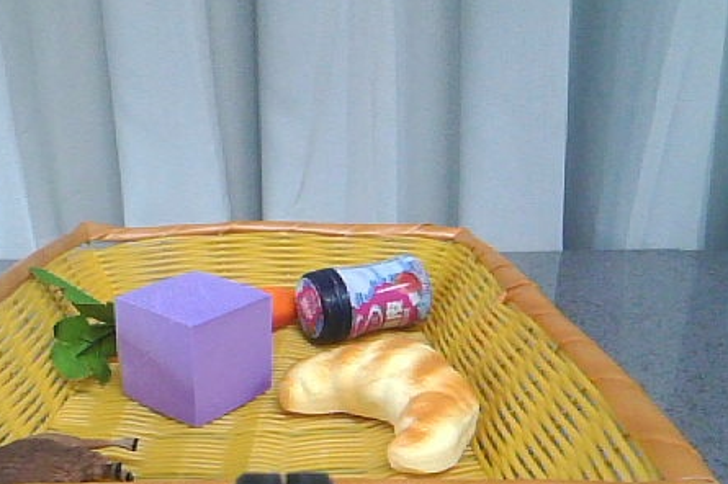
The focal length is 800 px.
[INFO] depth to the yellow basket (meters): 0.299
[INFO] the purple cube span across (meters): 0.082
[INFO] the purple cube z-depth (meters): 0.390
